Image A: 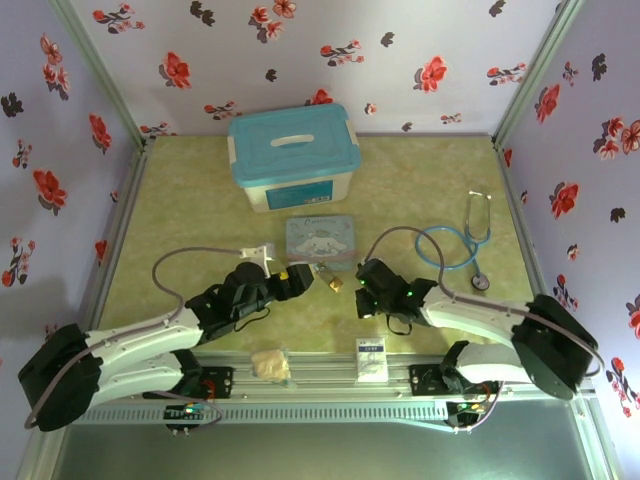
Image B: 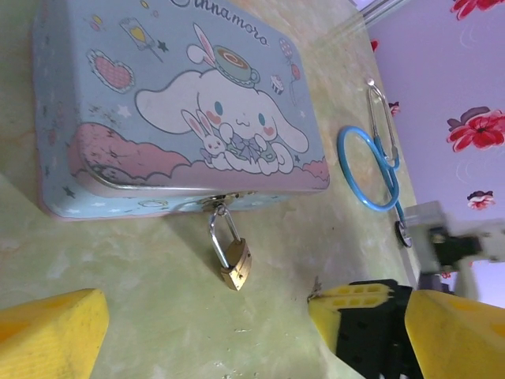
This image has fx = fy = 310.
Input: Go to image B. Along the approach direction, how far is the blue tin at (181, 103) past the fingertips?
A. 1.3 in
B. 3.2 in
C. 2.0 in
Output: B
